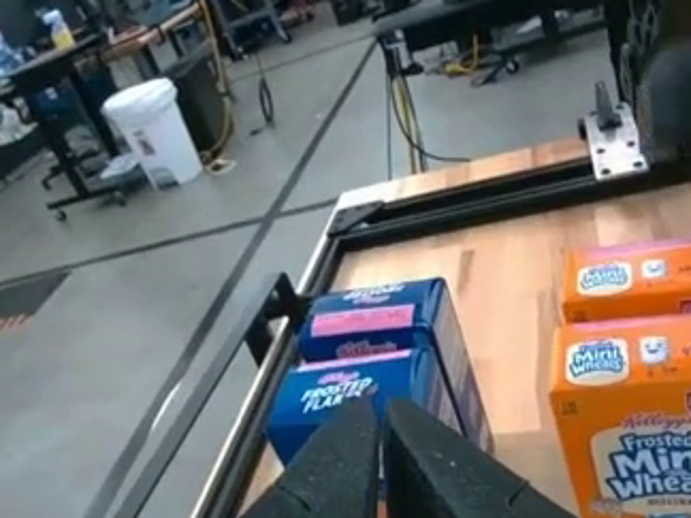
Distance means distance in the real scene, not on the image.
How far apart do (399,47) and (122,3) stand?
4335mm

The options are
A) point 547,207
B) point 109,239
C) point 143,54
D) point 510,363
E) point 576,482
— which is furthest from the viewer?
point 143,54

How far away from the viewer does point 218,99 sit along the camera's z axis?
481.4cm

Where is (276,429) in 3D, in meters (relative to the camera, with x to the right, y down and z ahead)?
(-0.031, 0.075, 0.298)

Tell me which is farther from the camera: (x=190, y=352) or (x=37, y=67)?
(x=37, y=67)

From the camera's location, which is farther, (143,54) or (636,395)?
(143,54)

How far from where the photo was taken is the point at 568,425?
0.27 metres

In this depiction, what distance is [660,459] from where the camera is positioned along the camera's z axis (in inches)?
10.32

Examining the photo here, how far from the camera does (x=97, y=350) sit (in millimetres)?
2762

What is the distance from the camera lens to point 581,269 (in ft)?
1.04

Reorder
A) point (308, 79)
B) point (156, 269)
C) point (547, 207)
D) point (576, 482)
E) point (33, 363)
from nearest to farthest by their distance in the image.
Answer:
point (576, 482), point (547, 207), point (33, 363), point (156, 269), point (308, 79)

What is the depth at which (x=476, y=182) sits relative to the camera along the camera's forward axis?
31.78 inches

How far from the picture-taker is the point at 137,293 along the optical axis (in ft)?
10.19

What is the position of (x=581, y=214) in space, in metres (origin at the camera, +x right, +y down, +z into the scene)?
(0.233, -0.043, 0.700)

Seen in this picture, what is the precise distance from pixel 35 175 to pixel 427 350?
6175 mm

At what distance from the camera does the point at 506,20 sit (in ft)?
3.53

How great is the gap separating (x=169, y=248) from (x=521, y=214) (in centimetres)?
290.5

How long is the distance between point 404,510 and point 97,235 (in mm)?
4188

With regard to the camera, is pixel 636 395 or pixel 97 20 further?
pixel 97 20

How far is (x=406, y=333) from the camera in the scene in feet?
1.09

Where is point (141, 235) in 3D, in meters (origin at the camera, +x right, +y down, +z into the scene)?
(-1.111, -0.125, 3.728)

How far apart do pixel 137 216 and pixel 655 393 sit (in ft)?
13.17

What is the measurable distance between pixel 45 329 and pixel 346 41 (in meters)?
3.92
